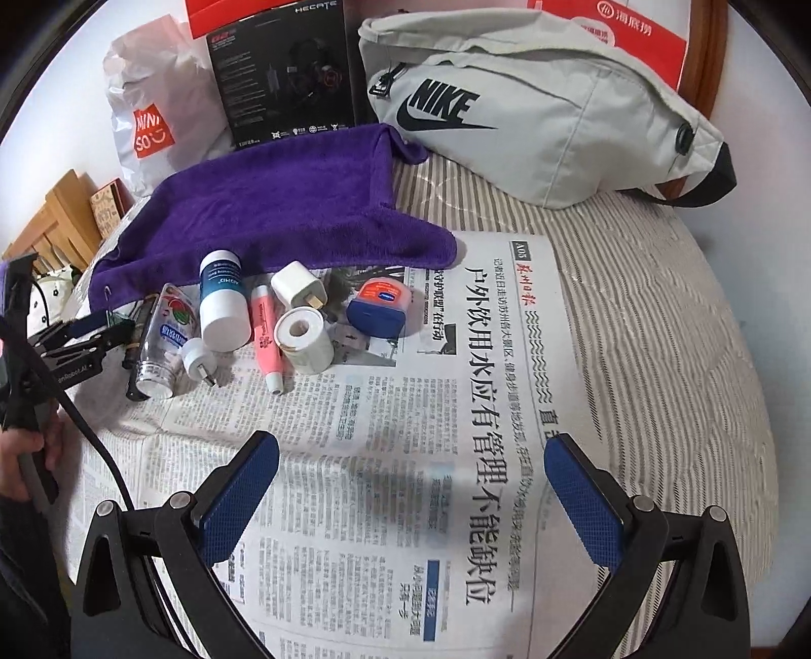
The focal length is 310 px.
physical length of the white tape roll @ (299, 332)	0.040 m
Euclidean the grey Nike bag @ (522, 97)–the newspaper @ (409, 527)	0.325 m
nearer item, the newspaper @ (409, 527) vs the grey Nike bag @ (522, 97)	the newspaper
